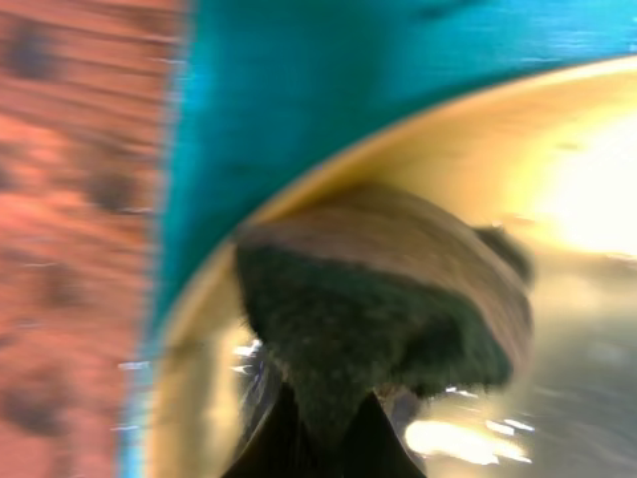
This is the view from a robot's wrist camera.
Q: Hey, which is nearer the camera, point <577, 437> or point <551, 85>? Answer in JSON.
A: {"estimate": "point <551, 85>"}
Q: Is point <366, 421> more in the foreground than point <189, 434>? Answer in JSON.
A: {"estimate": true}
Q: How far off is point <174, 63> from whoever took this picture in m? A rough figure will do. Answer in JSON.
A: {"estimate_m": 0.08}
Q: distance camera point <508, 260>
Use m. A rough figure will do. Answer in JSON.
A: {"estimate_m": 0.09}
